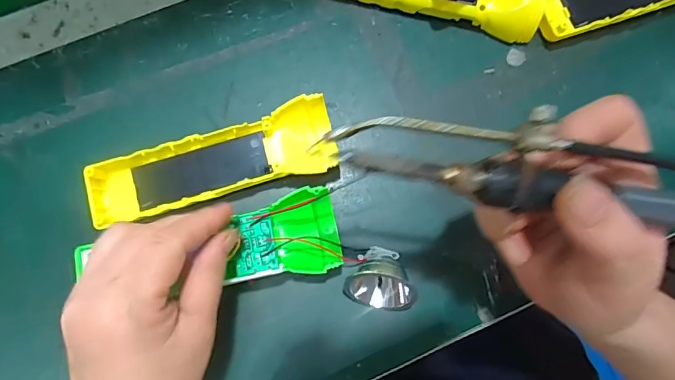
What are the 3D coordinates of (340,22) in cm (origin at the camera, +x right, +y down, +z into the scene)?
(0.2, -12.6, 32.1)

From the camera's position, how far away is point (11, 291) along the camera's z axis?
0.928 feet

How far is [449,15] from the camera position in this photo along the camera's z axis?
31.3cm

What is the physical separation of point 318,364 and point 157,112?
0.670 feet

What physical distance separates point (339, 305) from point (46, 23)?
0.985 feet

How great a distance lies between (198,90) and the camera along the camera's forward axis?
1.019 ft

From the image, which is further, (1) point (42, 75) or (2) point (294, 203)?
(1) point (42, 75)

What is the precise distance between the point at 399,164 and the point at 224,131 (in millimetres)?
158

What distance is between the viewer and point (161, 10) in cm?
32.2

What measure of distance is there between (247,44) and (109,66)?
0.104 meters

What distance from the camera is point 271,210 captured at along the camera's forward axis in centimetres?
27.3

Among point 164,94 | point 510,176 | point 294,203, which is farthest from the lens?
point 164,94

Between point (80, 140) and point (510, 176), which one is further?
point (80, 140)

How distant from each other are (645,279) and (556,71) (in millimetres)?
198

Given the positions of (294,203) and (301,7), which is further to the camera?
(301,7)

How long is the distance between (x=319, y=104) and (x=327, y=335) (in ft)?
0.494

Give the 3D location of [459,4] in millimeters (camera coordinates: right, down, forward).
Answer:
(88, -135, 309)

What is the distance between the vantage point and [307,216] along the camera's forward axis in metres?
0.291

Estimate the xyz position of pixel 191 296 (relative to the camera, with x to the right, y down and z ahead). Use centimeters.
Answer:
(-7.3, 5.3, 21.8)

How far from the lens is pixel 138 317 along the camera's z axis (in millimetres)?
189

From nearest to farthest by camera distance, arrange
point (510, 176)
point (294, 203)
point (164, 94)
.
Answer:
1. point (510, 176)
2. point (294, 203)
3. point (164, 94)

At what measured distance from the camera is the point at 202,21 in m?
0.320

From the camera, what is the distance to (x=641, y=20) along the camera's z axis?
0.334 m
